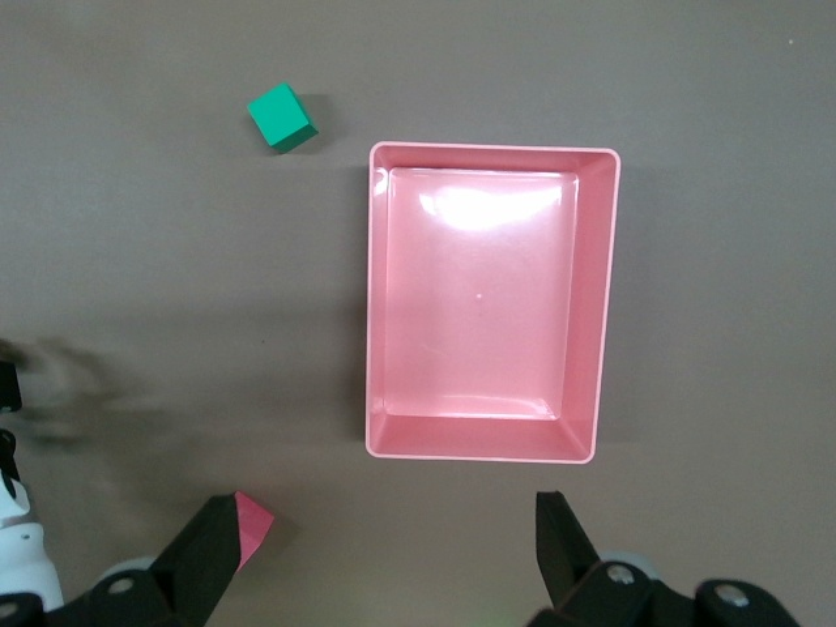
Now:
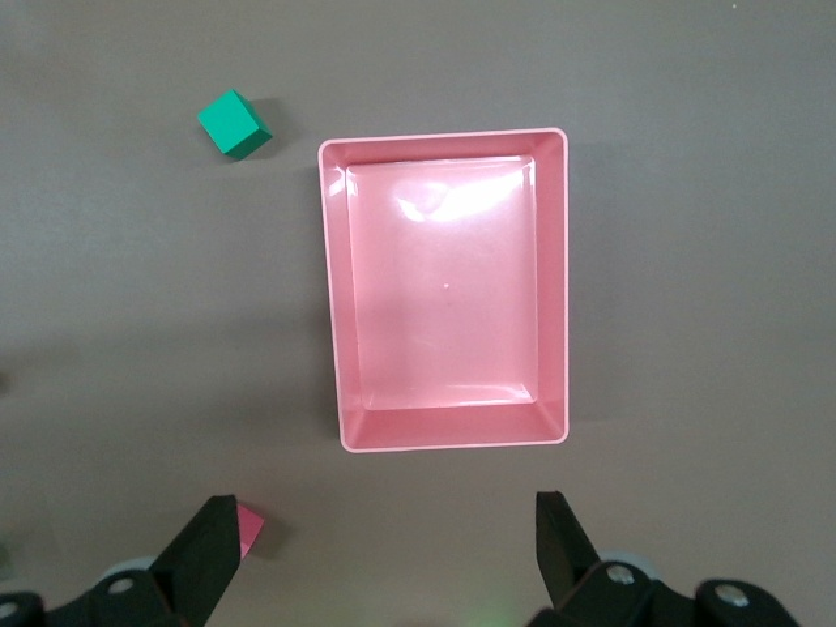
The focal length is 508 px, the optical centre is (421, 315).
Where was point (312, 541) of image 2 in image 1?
[320, 542]
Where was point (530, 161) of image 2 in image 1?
[575, 179]
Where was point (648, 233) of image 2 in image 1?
[685, 259]
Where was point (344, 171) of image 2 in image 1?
[387, 173]
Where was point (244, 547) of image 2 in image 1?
[250, 546]
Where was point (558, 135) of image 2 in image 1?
[611, 156]
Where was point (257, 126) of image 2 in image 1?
[307, 121]
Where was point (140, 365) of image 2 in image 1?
[163, 351]
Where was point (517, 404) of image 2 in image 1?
[540, 420]
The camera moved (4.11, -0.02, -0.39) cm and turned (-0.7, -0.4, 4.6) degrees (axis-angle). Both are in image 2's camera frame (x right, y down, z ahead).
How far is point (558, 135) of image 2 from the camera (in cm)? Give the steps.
In image 1: (611, 156)
Lens distortion: small
Without the rotation = (611, 156) rotated by (0.7, 0.4, -4.6) degrees = (602, 134)
Shift in x = 602 - 558 = 44 px
Pixels from centre = 602 - 421 = 181 px
Depth = (focal length × move right - pixels from centre × move ahead) / shift = (508 × 4.11 - 181 × (-0.39)) / 44 = (2087.88 - (-70.59)) / 44 = 2158.47 / 44 = 49.1 cm
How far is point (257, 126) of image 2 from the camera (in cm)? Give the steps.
In image 1: (307, 121)
Lens distortion: small
Without the rotation = (307, 121) rotated by (0.7, 0.4, -4.6) degrees = (295, 124)
Shift in x = 295 - 257 = 38 px
Pixels from centre = 295 - 421 = -126 px
Depth = (focal length × move right - pixels from centre × move ahead) / shift = (508 × 4.11 - (-126) × (-0.39)) / 38 = (2087.88 - 49.14) / 38 = 2038.74 / 38 = 53.7 cm
